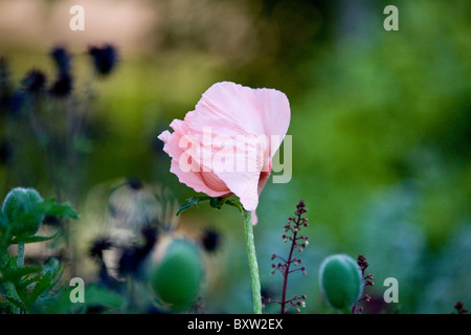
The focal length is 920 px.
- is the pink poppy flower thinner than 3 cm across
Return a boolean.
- false
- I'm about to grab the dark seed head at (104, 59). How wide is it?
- 2.9 cm
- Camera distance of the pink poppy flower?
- 54.3 cm
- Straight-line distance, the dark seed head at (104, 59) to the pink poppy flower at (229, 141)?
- 45.7 cm
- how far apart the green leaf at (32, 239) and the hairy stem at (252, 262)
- 12.9 cm
